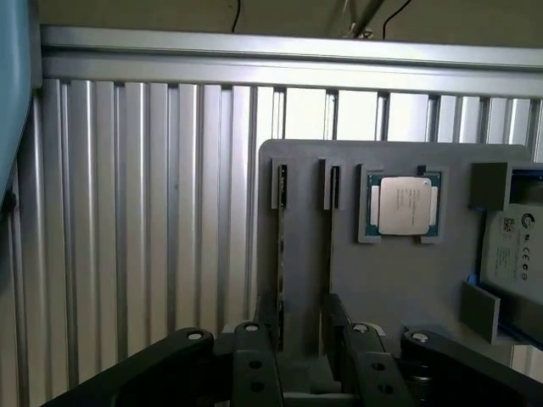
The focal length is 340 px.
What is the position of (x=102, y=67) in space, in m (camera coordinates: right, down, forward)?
(-0.125, -0.104, 0.245)

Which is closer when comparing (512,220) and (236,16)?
(512,220)

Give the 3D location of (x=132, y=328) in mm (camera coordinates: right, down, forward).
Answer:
(-110, 97, 264)

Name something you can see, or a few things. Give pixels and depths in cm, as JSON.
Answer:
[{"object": "grey holder", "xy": [407, 288], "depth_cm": 25.9}, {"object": "slatted bench", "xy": [153, 212], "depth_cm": 25.7}, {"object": "ram", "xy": [282, 254], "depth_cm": 24.7}]

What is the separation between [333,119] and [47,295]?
263 millimetres

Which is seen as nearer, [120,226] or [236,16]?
[120,226]

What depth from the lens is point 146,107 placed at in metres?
0.250

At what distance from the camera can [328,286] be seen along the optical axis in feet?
0.836

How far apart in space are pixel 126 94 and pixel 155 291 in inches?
5.98

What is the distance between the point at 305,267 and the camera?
25.6cm

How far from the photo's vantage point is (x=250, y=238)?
0.854ft

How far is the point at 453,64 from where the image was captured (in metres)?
0.250

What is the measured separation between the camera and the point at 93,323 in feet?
0.864

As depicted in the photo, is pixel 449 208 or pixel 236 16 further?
pixel 236 16

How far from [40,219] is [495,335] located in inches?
13.44

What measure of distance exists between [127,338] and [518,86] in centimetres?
36.4

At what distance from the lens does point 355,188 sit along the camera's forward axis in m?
0.249

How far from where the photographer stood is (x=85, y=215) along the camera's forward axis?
256 mm
